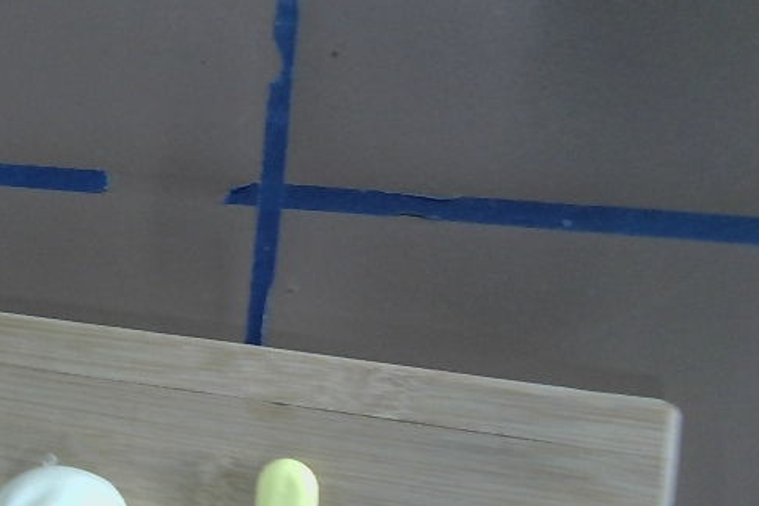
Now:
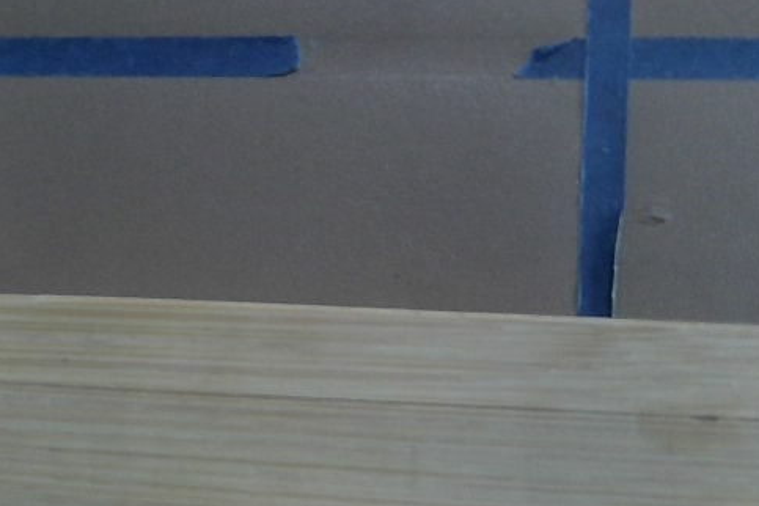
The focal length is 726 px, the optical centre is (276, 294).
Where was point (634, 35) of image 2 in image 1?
[285, 182]
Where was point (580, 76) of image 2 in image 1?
[255, 205]
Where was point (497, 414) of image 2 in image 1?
[176, 392]
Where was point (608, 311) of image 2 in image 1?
[259, 340]
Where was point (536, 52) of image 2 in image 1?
[232, 189]
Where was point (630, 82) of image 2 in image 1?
[282, 210]
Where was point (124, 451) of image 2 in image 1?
out of view
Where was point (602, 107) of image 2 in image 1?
[266, 224]
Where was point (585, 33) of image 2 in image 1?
[259, 180]
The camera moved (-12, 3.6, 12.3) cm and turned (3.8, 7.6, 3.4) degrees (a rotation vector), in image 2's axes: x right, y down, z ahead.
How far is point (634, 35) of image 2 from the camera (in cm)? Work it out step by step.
In image 1: (285, 182)
Lens distortion: small
Corrected for the turn = (285, 182) rotated by (-3.8, -7.6, -3.4) degrees = (183, 233)
Disparity in x = 183 - 634 = -451 px
Pixels from centre = 183 - 276 = -93 px
Depth = (focal length · move right - pixels from centre · move ahead) / disparity = (726 · (-12) - (-93) · 12.3) / (-451) = (-8712 - (-1143.9)) / (-451) = -7568.1 / (-451) = 16.8 cm
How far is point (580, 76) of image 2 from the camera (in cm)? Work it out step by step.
In image 1: (255, 205)
Lens distortion: small
Corrected for the turn = (255, 205) rotated by (-3.8, -7.6, -3.4) degrees = (154, 257)
Disparity in x = 154 - 580 = -426 px
Pixels from centre = 154 - 276 = -122 px
Depth = (focal length · move right - pixels from centre · move ahead) / disparity = (726 · (-12) - (-122) · 12.3) / (-426) = (-8712 - (-1500.6)) / (-426) = -7211.4 / (-426) = 16.9 cm
